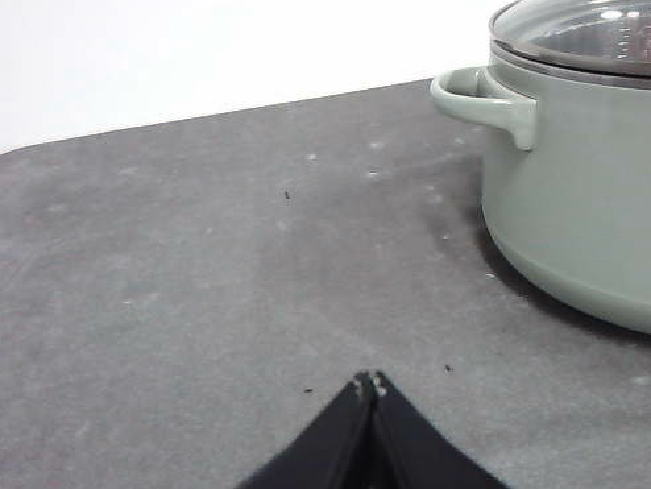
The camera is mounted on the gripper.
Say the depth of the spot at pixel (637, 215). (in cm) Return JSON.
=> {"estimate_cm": 25}
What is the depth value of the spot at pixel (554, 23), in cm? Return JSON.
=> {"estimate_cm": 37}
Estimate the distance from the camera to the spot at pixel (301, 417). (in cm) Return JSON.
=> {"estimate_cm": 29}
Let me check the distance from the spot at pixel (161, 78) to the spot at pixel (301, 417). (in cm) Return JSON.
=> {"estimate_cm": 57}
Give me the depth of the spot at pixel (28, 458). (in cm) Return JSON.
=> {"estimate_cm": 30}
